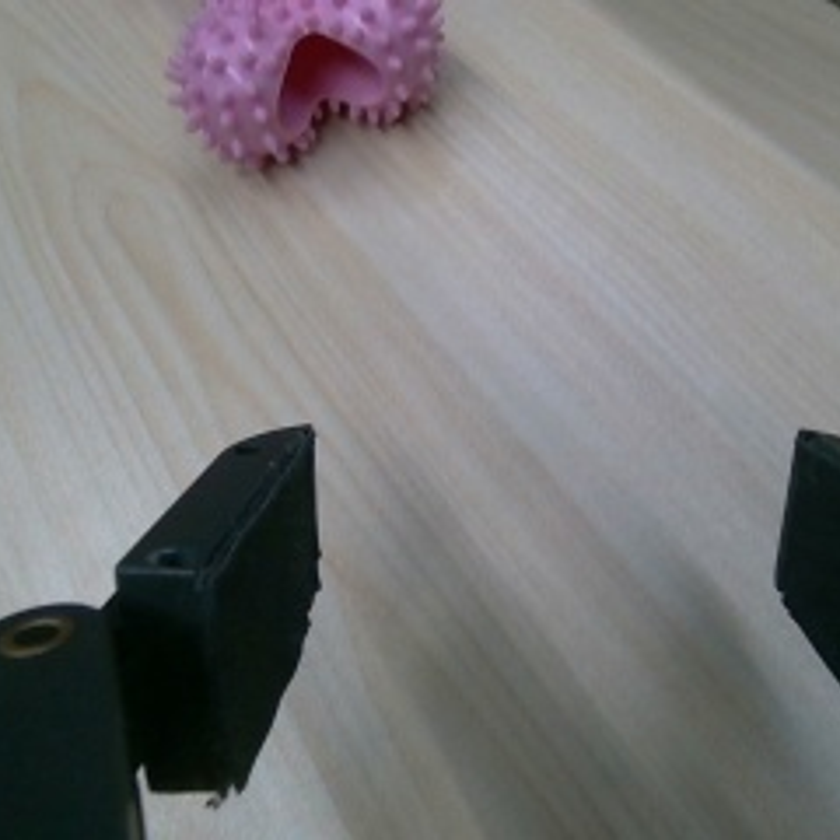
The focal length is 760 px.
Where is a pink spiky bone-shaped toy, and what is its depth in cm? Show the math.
Pixel: (281, 61)
Edge pixels: (180, 84), (432, 84)
Size in pixels = 432 - 180 = 252 px
Real size ~ 5.2 cm
Distance from the camera = focal length * real size / size in pixels = 760 * 5.2 / 252 = 15.7 cm
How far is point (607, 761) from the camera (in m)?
0.12
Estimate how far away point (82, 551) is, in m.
0.14
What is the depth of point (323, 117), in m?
0.18
